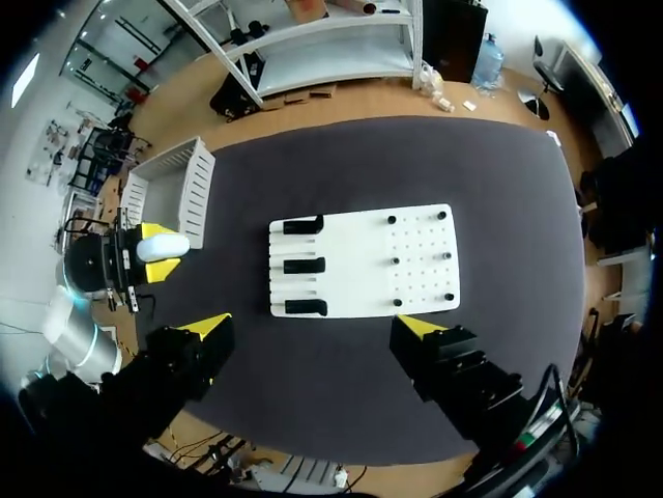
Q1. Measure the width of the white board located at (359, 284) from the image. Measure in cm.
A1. 15.7 centimetres.

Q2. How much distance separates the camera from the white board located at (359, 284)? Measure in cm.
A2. 31.3 centimetres.

